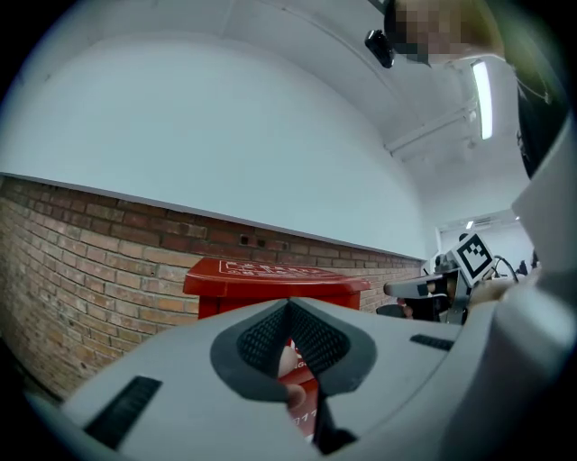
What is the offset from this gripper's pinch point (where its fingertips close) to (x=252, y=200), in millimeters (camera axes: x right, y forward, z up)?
(-135, 354, 161)

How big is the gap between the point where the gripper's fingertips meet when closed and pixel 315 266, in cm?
63.1

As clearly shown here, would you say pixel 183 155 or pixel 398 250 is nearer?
pixel 183 155

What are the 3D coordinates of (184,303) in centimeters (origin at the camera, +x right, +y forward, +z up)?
(-38.9, 39.7, -27.4)

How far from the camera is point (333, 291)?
0.226m

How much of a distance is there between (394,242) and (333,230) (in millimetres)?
851

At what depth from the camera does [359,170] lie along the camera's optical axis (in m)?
0.889

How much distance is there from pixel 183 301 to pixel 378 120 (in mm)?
2544

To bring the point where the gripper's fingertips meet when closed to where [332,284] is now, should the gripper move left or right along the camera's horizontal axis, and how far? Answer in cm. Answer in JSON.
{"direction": "right", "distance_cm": 6.8}

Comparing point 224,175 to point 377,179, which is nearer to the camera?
point 224,175

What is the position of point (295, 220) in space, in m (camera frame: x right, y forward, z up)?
(0.025, 0.540, 0.042)

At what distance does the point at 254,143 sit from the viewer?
19.73 inches

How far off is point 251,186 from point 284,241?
296 mm

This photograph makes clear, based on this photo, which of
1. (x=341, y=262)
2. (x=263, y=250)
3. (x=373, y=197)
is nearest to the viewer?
(x=263, y=250)

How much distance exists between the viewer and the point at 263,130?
0.534 metres

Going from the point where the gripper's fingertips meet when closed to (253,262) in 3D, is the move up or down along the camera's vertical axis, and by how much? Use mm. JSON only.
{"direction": "down", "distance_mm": 82}

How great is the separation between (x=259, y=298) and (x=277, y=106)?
35.29 inches

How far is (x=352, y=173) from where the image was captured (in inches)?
32.89

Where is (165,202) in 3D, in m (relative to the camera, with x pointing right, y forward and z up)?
(-0.368, 0.319, 0.086)

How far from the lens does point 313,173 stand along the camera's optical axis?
64.0 centimetres

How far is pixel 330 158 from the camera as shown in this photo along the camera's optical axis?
73.4 centimetres

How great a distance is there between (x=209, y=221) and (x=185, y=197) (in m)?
0.156

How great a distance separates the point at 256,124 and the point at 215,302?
0.688 m

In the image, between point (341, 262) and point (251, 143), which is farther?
point (341, 262)

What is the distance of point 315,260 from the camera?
0.718m

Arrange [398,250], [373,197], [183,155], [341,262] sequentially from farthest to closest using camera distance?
[398,250] > [373,197] > [341,262] > [183,155]

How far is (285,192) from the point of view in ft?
1.767
